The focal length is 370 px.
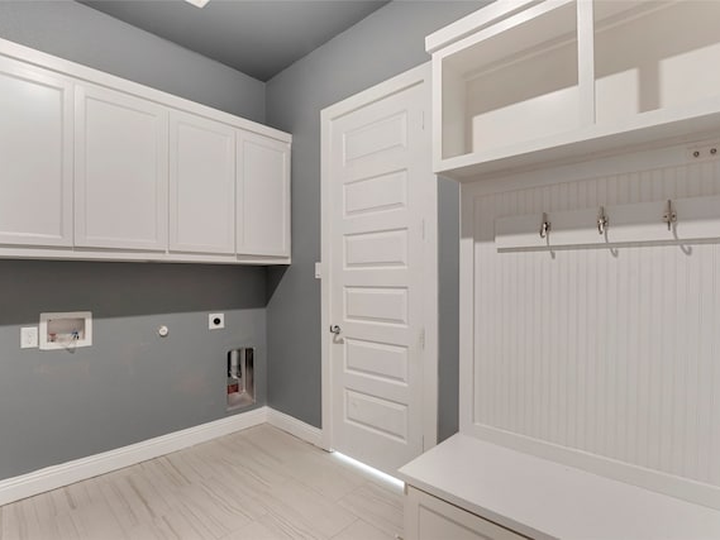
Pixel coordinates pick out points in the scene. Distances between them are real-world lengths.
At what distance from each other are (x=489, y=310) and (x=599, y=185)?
0.65 meters

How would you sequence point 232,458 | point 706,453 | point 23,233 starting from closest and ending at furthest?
point 706,453, point 23,233, point 232,458

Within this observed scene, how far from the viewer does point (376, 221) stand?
233cm

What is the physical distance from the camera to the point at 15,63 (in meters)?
1.85

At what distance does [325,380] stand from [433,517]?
151cm

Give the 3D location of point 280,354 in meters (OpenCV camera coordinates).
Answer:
(-0.66, 0.71, 3.08)

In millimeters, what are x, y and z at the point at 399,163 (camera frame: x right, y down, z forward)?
(238, -635, 2184)

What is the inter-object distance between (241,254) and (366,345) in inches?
44.6

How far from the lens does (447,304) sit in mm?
1954

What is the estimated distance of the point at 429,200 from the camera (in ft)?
6.65

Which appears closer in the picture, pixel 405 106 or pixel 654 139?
pixel 654 139

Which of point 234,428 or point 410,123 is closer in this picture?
point 410,123

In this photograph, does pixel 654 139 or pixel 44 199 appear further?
pixel 44 199

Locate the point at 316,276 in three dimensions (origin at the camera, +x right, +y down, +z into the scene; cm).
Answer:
(-32, 5, 276)

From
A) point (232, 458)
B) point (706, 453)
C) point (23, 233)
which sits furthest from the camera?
point (232, 458)

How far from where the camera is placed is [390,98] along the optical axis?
7.34 ft

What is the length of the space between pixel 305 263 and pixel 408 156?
1.17 meters

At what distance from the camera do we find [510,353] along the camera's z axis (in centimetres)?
155

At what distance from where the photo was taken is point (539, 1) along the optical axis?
1.20m

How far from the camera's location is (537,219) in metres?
1.45

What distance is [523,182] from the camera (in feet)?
4.88

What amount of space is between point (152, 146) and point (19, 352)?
139 cm

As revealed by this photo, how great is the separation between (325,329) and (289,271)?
2.08 ft
